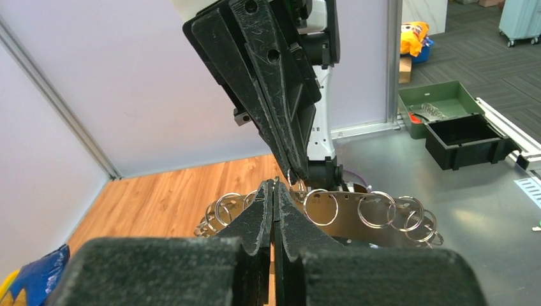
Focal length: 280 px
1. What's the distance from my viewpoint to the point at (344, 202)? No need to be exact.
7 inches
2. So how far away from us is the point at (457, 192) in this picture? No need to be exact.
25 inches
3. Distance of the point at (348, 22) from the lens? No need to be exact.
28 inches
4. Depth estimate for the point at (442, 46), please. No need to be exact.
126 inches
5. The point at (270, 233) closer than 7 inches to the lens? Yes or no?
Yes
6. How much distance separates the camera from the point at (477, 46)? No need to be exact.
118 inches
